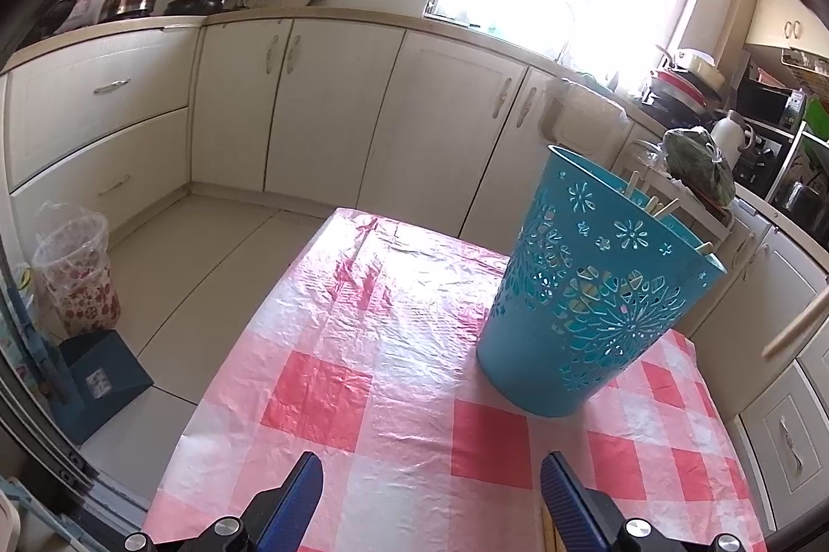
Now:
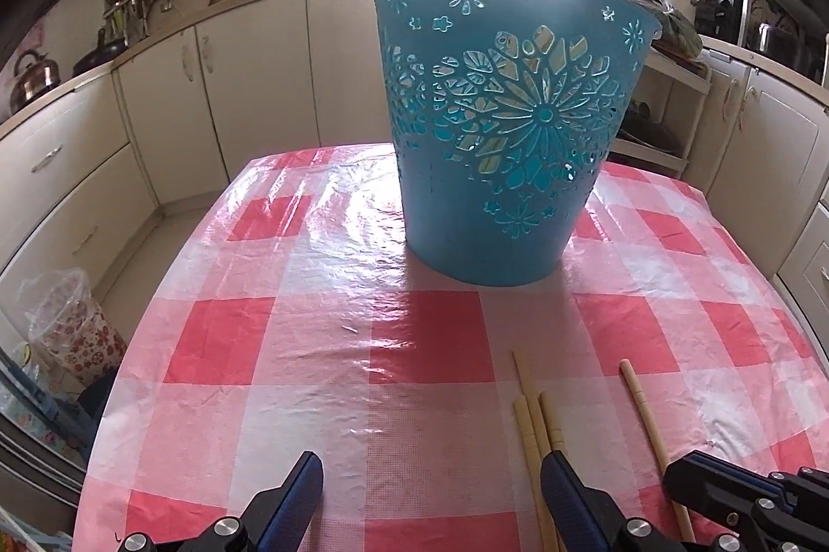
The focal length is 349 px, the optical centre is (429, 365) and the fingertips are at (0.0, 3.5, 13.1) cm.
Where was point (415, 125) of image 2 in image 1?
[541, 294]
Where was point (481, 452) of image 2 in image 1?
[520, 537]
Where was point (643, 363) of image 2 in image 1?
[624, 490]
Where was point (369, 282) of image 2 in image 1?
[449, 387]
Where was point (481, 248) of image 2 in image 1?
[542, 390]
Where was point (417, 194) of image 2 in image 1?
[511, 335]
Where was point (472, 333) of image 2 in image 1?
[521, 450]
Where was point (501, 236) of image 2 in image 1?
[561, 387]
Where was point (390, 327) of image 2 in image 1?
[465, 432]
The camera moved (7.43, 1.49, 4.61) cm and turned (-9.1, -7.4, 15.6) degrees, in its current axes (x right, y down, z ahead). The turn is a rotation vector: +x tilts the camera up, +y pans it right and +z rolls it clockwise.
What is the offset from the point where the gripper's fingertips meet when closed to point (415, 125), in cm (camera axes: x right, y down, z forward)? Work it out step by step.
Same point in image 1: (541, 294)
Lens distortion: large, but it has little effect on this depth
Corrected for the turn = (541, 294) rotated by (9.1, 7.4, -15.6) degrees = (566, 192)
Shift in x = 566 - 415 = 151 px
Pixels from centre = 566 - 429 = 137 px
Depth = (focal length · move right - pixels from centre · move ahead) / shift = (349 · 7.43 - 137 · 4.61) / 151 = (2593.07 - 631.57) / 151 = 1961.5 / 151 = 13.0 cm
Right of the camera ≈ -0.6 cm
Down from the camera ≈ -10.8 cm
Offset = (right, down, depth) - fingertips = (-0.6, -10.8, 13.0) - (0.0, 3.5, 13.1) = (-0.6, -14.3, -0.1) cm
Between the fingers? no
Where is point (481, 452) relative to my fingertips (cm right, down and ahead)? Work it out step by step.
Same point in image 1: (520, 537)
Lens distortion: too large to triangulate
Depth ≈ 13.0 cm
Right of the camera ≈ 2.0 cm
Down from the camera ≈ 3.4 cm
Offset = (right, down, depth) - fingertips = (2.0, 3.4, 13.0) - (0.0, 3.5, 13.1) = (2.0, -0.1, -0.1) cm
Between the fingers? maybe
